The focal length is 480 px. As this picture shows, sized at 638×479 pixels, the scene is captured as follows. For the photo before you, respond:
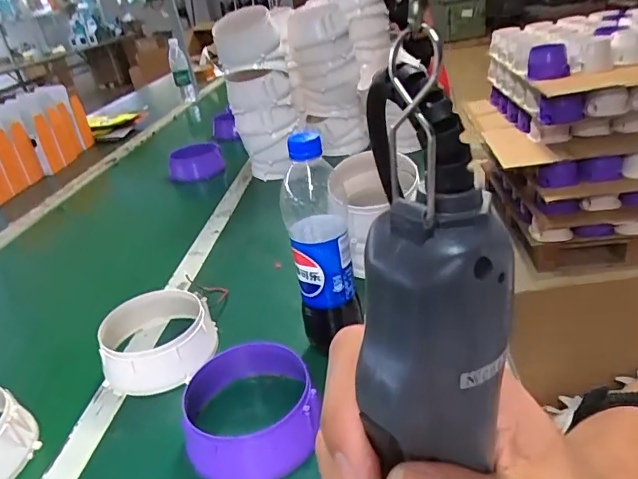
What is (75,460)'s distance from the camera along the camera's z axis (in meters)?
0.437

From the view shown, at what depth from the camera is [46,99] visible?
4.118 ft

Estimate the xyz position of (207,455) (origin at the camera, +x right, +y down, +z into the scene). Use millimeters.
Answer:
(-91, 175, 393)

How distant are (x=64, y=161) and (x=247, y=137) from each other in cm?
58.6

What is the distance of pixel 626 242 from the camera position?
181.4 cm

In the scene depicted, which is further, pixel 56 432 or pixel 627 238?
pixel 627 238

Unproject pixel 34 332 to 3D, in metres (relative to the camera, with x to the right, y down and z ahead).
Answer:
(-0.560, 0.182, 0.954)

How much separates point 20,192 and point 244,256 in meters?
0.708

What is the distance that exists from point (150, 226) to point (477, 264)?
1.202m

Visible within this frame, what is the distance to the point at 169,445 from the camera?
45.0cm

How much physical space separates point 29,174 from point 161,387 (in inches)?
35.10

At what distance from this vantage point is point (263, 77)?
0.911 meters

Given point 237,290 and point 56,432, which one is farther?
point 56,432

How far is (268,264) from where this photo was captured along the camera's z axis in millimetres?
717

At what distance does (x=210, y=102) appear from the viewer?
2.514 meters

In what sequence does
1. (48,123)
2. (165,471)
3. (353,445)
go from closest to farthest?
1. (353,445)
2. (165,471)
3. (48,123)

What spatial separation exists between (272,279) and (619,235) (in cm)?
161.2

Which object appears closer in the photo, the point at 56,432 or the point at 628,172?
the point at 56,432

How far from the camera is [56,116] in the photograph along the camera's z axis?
123.7cm

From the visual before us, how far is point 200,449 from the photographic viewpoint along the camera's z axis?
397 mm

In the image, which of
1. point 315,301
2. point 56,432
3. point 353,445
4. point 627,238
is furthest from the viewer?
point 627,238

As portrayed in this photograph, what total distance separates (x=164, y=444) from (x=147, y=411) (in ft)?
0.172

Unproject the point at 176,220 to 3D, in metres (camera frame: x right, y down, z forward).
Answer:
(-0.354, -0.048, 1.200)
